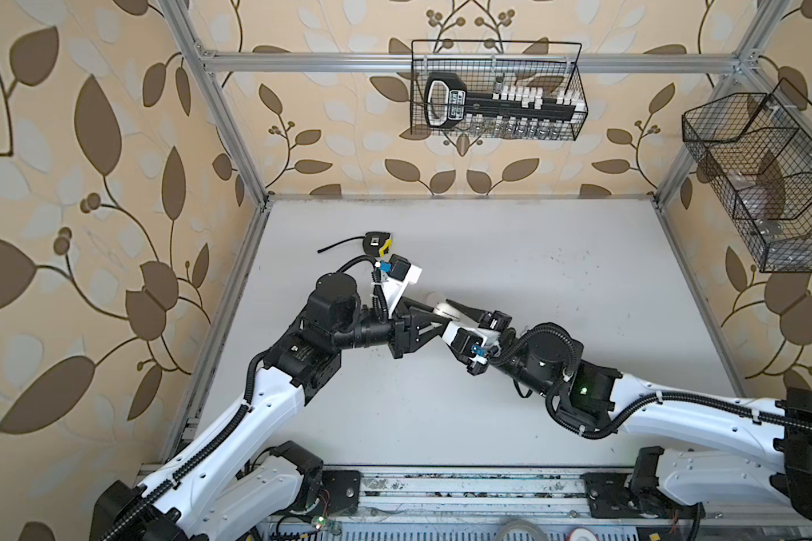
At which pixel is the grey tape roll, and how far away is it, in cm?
(508, 526), 68.8 cm
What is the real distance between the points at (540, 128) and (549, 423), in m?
0.584
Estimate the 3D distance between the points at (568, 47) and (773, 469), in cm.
81.6
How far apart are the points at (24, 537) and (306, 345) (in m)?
0.449
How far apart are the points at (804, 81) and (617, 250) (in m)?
0.500
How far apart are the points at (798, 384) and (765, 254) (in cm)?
34.5
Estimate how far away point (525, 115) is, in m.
0.864
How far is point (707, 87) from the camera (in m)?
0.995
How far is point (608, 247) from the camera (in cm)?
111.0
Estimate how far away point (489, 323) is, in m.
0.640
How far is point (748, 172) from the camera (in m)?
0.845
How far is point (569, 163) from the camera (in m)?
1.166
